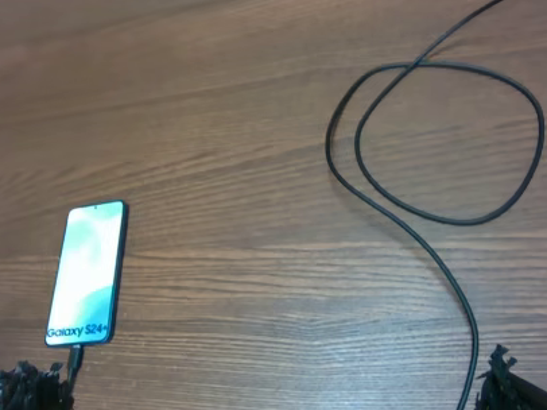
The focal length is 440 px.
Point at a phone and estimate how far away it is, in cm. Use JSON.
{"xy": [80, 325], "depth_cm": 43.8}
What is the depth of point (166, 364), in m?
0.41
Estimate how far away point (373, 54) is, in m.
0.50
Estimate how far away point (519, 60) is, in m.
0.45
